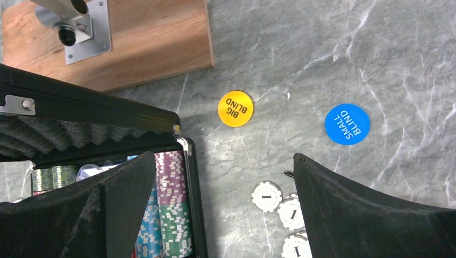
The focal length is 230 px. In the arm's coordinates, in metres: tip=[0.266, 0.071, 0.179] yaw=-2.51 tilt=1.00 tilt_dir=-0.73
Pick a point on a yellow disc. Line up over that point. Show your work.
Yellow disc: pixel (235, 108)
Where the gripper would land: (269, 153)
Error right in the image: about -0.045 m
Error up in the image: about 0.062 m
Image right, in the arm's axes = (cos(yaw), sin(yaw)) = (cos(-2.51), sin(-2.51)) = (-0.807, -0.590)
Image up, in the arm's axes = (-sin(yaw), cos(yaw)) = (0.590, -0.807)
Move = error right * image right + error up * image up = -0.045 * (-0.807, -0.590) + 0.062 * (0.590, -0.807) = (0.073, -0.023) m
New position = tip + move = (0.266, 0.071) + (0.073, -0.023) = (0.339, 0.048) m
Length of the move = sqrt(0.073^2 + (-0.023)^2) = 0.077 m
Already lined up (within 0.02 m)? 0.077 >= 0.02, so no
